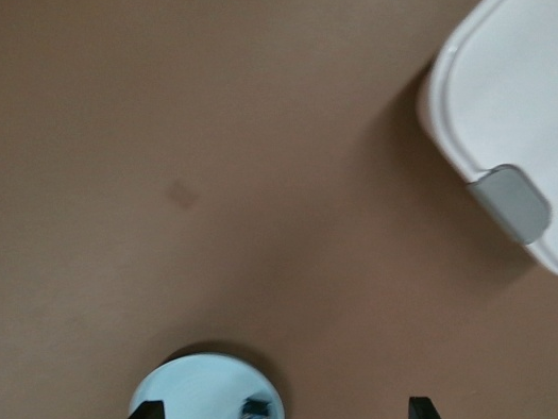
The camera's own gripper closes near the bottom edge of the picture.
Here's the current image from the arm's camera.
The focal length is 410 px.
Operator: Along the approach axis only, how far from the fingertips to the light blue plate at pixel x=190, y=416, in metres?
Robot: 0.346 metres.
Operator: Compute the distance from the fingertips to the white container at pixel x=535, y=118. Answer in metres.
Robot: 0.255 metres.
Operator: Shift the hand to face the light blue plate at pixel x=190, y=416: how much over and up or down, in metres?
Robot: 0.150 metres to the left and 0.181 metres down.
